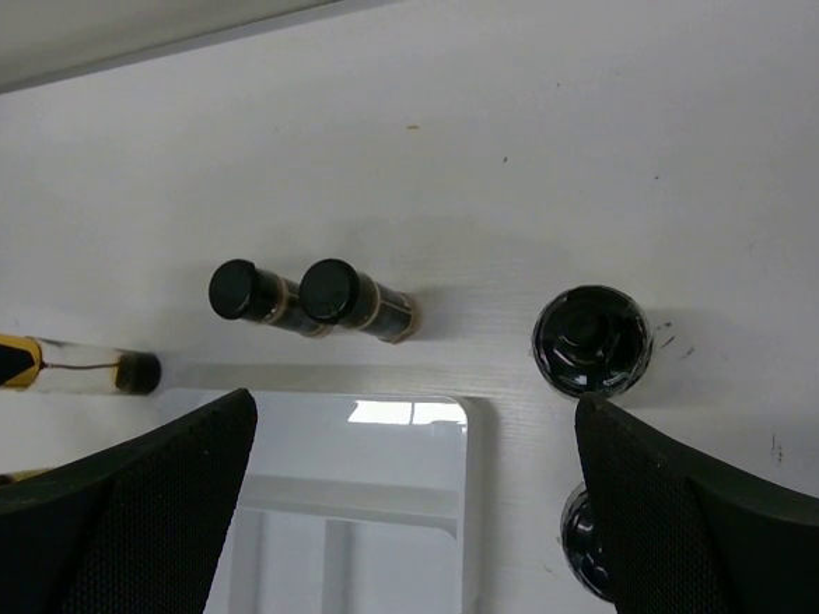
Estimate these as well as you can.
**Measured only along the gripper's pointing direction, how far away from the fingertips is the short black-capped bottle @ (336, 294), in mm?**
148 millimetres

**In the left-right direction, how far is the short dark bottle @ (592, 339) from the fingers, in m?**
Right: 0.073 metres

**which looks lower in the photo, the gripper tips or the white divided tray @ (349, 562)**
The white divided tray @ (349, 562)

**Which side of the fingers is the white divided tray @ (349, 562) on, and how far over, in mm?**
Left: 59 millimetres

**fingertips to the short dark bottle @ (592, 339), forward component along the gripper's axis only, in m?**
0.069 metres

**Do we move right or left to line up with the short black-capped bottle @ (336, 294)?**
Left

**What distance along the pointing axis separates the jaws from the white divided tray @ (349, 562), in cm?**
5.0 centimetres

